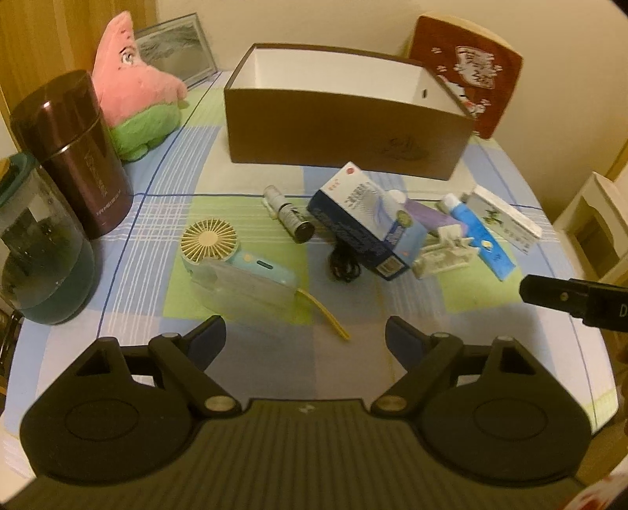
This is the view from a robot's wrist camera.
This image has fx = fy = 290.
**I'd like the distance from the camera to the spot at pixel (x=91, y=125). Report lengths in millimeters.**
228 millimetres

**How far is the spot at pixel (x=147, y=20) from me, looking through this camera (millimeters)?**
434 millimetres

**how far away is the spot at pixel (x=291, y=338) from the spot at pixel (x=91, y=125)
Report lengths in millimeters.**
304 millimetres

**Give me the direct distance from the spot at pixel (x=163, y=208) to the spot at pixel (x=249, y=50). Report lengths in millimeters.**
322 millimetres

**Given the spot at pixel (x=141, y=317) and the spot at pixel (x=144, y=103), return the one farther from the camera.**
the spot at pixel (x=144, y=103)

